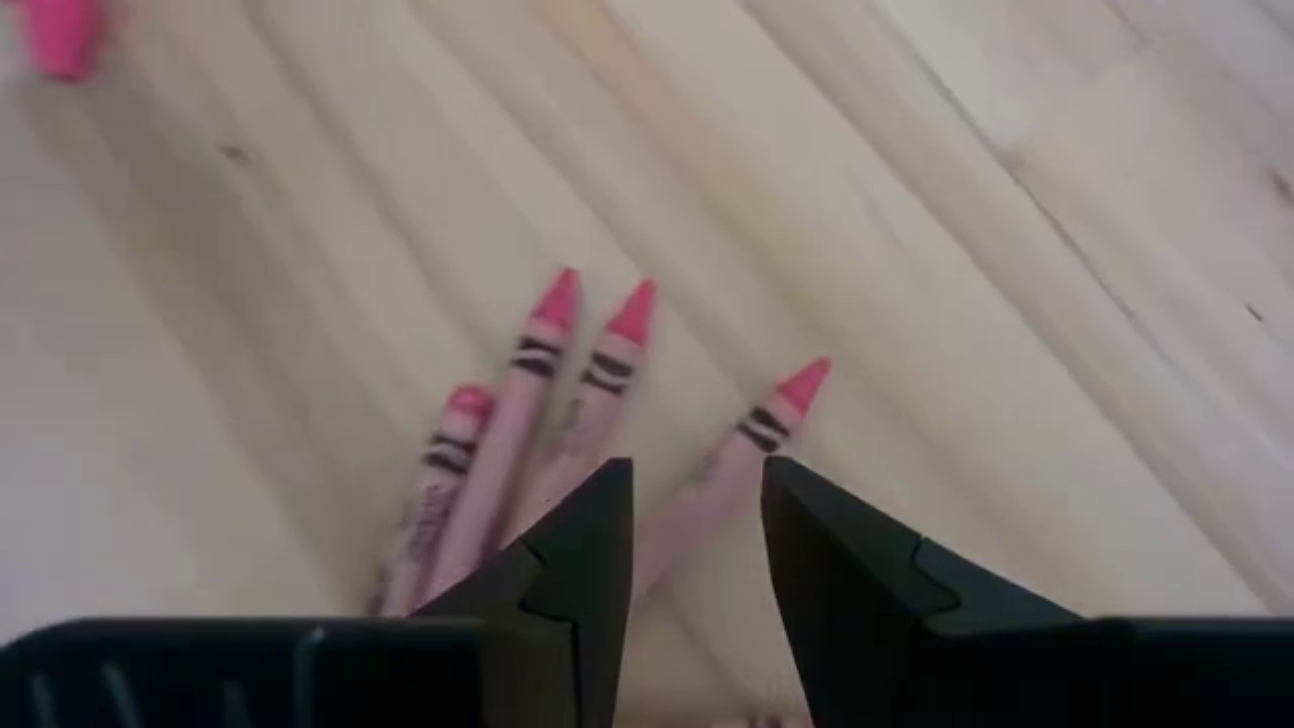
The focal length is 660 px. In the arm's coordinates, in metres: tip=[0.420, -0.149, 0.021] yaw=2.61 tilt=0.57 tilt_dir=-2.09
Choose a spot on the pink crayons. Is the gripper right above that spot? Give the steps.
Pink crayons: pixel (605, 395)
Going straight down, the gripper lands at: (700, 484)
Gap right in the picture ~ -0.020 m
Gap up in the picture ~ 0.017 m
Picture right, in the arm's axes = (cos(yaw), sin(yaw)) = (cos(2.61), sin(2.61)) = (-0.862, 0.507)
Picture up, in the arm's axes = (-sin(yaw), cos(yaw)) = (-0.507, -0.862)
Move = gap right * picture right + gap up * picture up = -0.020 * (-0.862, 0.507) + 0.017 * (-0.507, -0.862) = (0.009, -0.025) m
New position = tip + move = (0.420, -0.149) + (0.009, -0.025) = (0.429, -0.174) m
Distance to move = sqrt(0.009**2 + (-0.025)**2) = 0.027 m
Lined up (within 0.02 m)? 0.027 >= 0.02, so no
